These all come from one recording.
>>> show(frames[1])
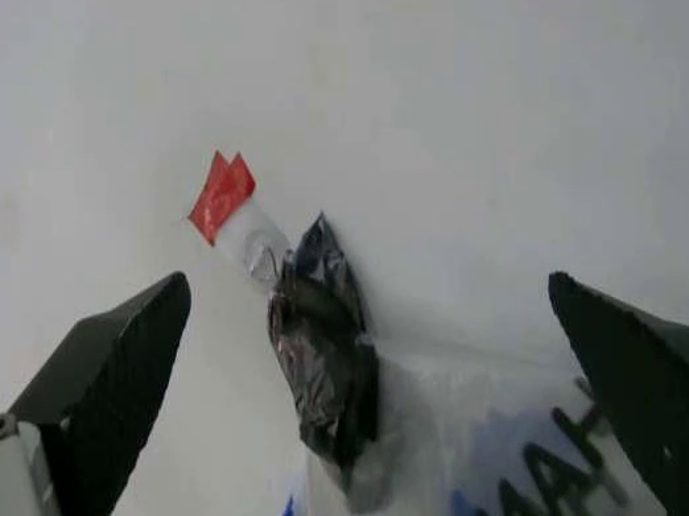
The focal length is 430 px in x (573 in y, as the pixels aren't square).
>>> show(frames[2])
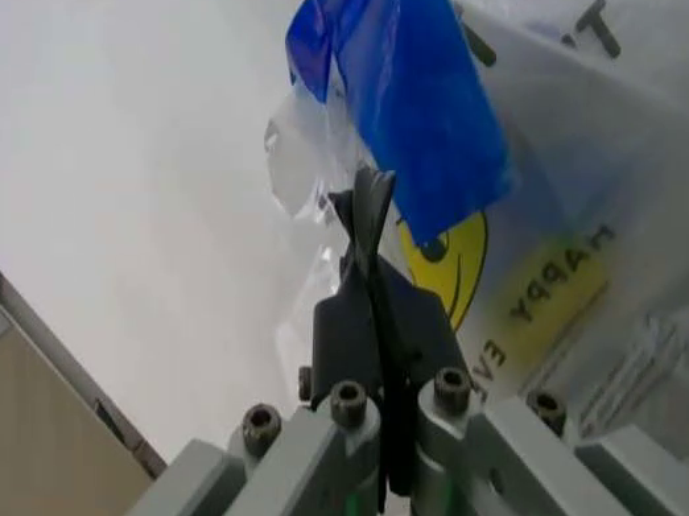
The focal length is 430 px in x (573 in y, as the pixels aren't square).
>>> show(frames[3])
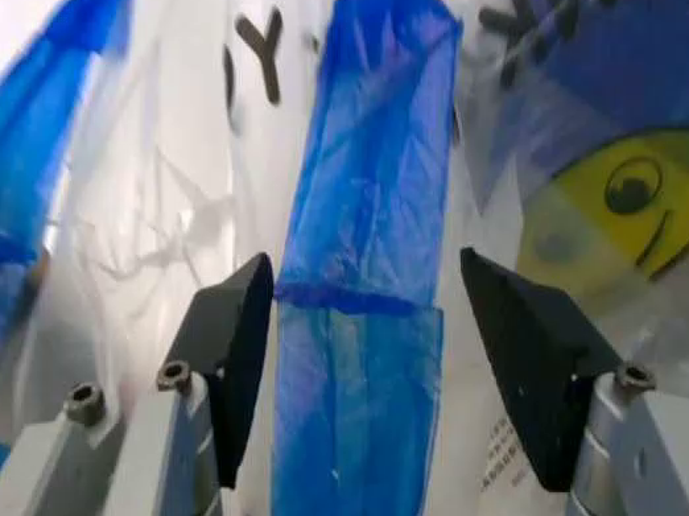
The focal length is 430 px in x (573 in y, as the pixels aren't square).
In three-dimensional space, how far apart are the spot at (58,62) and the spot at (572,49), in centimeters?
22.4

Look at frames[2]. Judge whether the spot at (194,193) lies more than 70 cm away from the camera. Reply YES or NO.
NO.

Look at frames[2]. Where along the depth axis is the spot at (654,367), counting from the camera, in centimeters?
31.7

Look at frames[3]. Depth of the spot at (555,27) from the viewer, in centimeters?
20.2

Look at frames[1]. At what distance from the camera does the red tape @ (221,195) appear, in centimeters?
29.2

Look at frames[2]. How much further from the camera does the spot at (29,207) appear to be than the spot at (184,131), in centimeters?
18.2

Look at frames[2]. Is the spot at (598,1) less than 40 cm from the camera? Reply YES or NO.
YES.

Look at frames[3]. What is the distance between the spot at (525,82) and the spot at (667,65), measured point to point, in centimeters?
5.6

